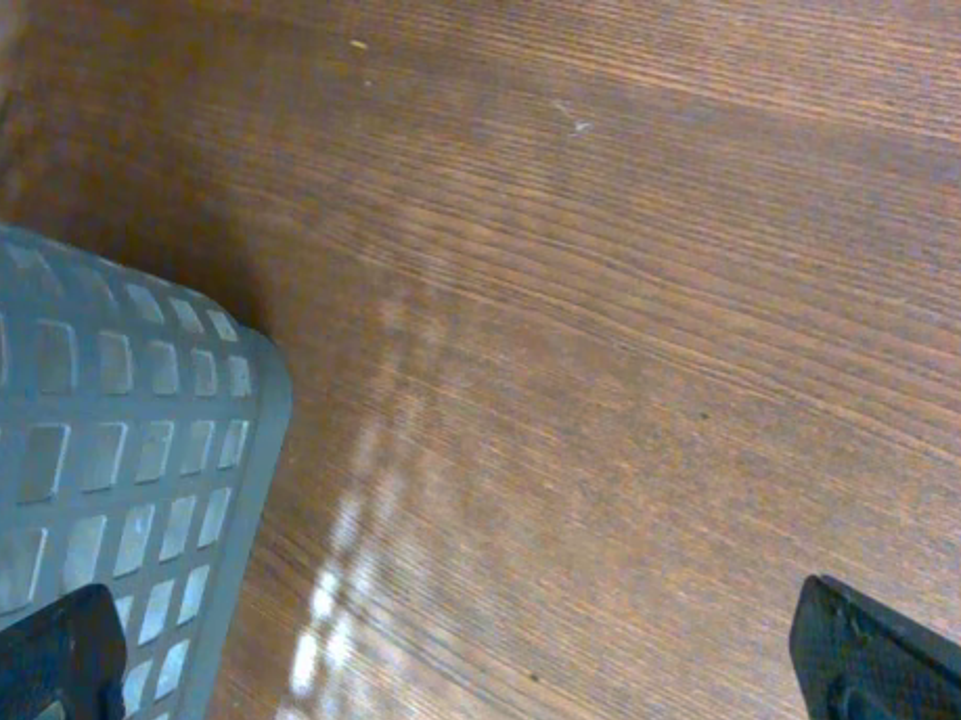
The grey perforated plastic basket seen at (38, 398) sideways from the fingers: how far? Use cm.
12 cm left.
How far to go forward till I'm level with the grey perforated plastic basket? Use cm.
10 cm.
